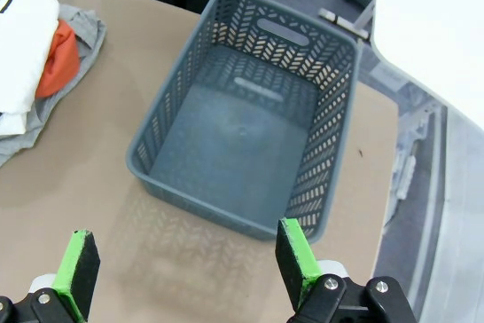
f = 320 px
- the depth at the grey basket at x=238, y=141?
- 47.2 centimeters
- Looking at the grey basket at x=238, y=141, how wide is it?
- 22.0 centimeters
